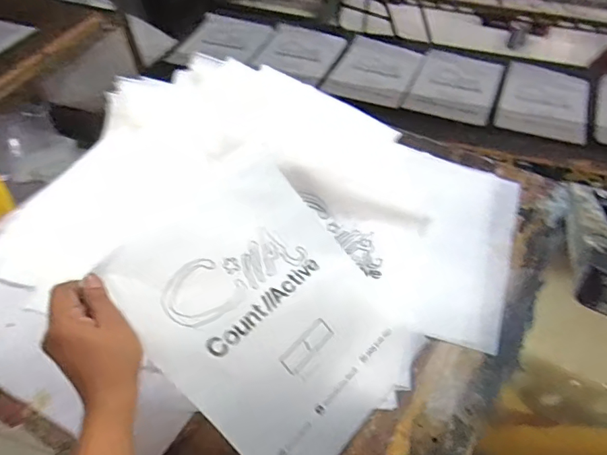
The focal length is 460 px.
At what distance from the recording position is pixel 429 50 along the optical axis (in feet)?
5.60

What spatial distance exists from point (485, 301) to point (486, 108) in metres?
1.05

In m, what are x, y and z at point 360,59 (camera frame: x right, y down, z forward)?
(0.215, -0.601, 1.735)

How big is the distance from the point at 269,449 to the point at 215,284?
0.634ft

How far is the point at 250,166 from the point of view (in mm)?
728

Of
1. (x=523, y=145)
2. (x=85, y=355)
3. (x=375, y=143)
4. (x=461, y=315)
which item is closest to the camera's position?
(x=85, y=355)

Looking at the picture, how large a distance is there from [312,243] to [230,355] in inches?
8.23

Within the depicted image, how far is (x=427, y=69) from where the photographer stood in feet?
5.38

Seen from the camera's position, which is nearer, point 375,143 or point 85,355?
point 85,355

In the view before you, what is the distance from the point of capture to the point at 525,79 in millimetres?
1602

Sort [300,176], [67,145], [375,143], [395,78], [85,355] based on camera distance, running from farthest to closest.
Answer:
1. [67,145]
2. [395,78]
3. [375,143]
4. [300,176]
5. [85,355]

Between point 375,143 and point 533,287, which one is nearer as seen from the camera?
point 533,287

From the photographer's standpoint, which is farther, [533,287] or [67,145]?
[67,145]

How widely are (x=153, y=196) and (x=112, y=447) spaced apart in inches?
17.02

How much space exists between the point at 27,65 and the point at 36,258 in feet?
3.46

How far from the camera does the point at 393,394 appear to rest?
546 mm

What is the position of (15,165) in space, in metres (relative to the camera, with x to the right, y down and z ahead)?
(-1.071, -0.221, 1.903)

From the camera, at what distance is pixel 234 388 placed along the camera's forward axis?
483mm

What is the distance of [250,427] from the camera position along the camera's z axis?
0.47m

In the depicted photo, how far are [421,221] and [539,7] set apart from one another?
0.78 metres

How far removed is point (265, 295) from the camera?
0.55m

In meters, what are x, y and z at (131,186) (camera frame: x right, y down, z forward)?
(-0.268, -0.060, 0.777)

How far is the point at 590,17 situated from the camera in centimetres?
121.7
